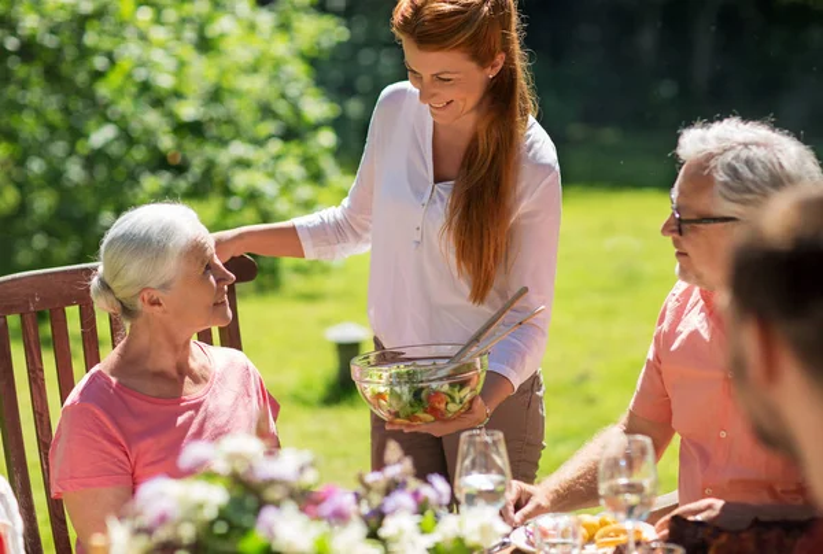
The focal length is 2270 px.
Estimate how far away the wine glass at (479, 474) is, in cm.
288.0
